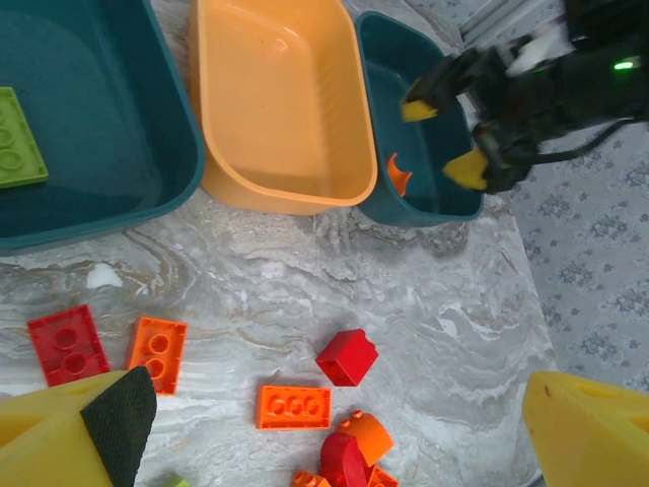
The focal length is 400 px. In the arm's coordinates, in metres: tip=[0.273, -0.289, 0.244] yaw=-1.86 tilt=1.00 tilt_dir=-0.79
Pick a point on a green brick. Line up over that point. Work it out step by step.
Green brick: at (15, 137)
Going straight down, the gripper lands at: (131, 401)
Gap right in the picture ≈ -0.101 m
Gap up in the picture ≈ 0.157 m
Picture right, in the arm's axes = (cos(yaw), sin(yaw)) = (cos(-1.86), sin(-1.86)) = (-0.285, -0.958)
Picture up, in the arm's axes = (-sin(yaw), cos(yaw)) = (0.958, -0.285)
Move = gap right × picture right + gap up × picture up = -0.101 × (-0.285, -0.958) + 0.157 × (0.958, -0.285) = (0.179, 0.052) m
New position = tip + move = (0.273, -0.289) + (0.179, 0.052) = (0.452, -0.237) m
Distance to move = √(0.179² + 0.052²) = 0.186 m
Already lined up (within 0.02 m)? 0.186 ≥ 0.02, so no
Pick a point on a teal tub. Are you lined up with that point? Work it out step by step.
Teal tub: at (101, 101)
Going straight down, the gripper lands at: (131, 401)
Gap right in the picture ≈ -0.061 m
Gap up in the picture ≈ 0.212 m
Picture right, in the arm's axes = (cos(yaw), sin(yaw)) = (cos(-1.86), sin(-1.86)) = (-0.285, -0.958)
Picture up, in the arm's axes = (-sin(yaw), cos(yaw)) = (0.958, -0.285)
Move = gap right × picture right + gap up × picture up = -0.061 × (-0.285, -0.958) + 0.212 × (0.958, -0.285) = (0.220, -0.002) m
New position = tip + move = (0.273, -0.289) + (0.220, -0.002) = (0.493, -0.291) m
Distance to move = √(0.220² + (-0.002)²) = 0.220 m
Lined up (within 0.02 m)? 0.220 ≥ 0.02, so no
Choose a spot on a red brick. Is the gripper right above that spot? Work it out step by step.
Red brick: at (67, 345)
Going straight down, the gripper lands at: (131, 401)
Gap right in the picture ≈ -0.046 m
Gap up in the picture ≈ 0.030 m
Picture right, in the arm's axes = (cos(yaw), sin(yaw)) = (cos(-1.86), sin(-1.86)) = (-0.285, -0.958)
Picture up, in the arm's axes = (-sin(yaw), cos(yaw)) = (0.958, -0.285)
Move = gap right × picture right + gap up × picture up = -0.046 × (-0.285, -0.958) + 0.030 × (0.958, -0.285) = (0.042, 0.036) m
New position = tip + move = (0.273, -0.289) + (0.042, 0.036) = (0.315, -0.253) m
Distance to move = √(0.042² + 0.036²) = 0.055 m
Lined up (within 0.02 m)? 0.055 ≥ 0.02, so no
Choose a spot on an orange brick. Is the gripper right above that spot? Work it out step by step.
Orange brick: at (157, 353)
Going straight down, the gripper lands at: (131, 401)
Gap right in the picture ≈ 0.007 m
Gap up in the picture ≈ 0.029 m
Picture right, in the arm's axes = (cos(yaw), sin(yaw)) = (cos(-1.86), sin(-1.86)) = (-0.285, -0.958)
Picture up, in the arm's axes = (-sin(yaw), cos(yaw)) = (0.958, -0.285)
Move = gap right × picture right + gap up × picture up = 0.007 × (-0.285, -0.958) + 0.029 × (0.958, -0.285) = (0.026, -0.015) m
New position = tip + move = (0.273, -0.289) + (0.026, -0.015) = (0.299, -0.304) m
Distance to move = √(0.026² + (-0.015)²) = 0.030 m
Lined up (within 0.02 m)? 0.030 ≥ 0.02, so no
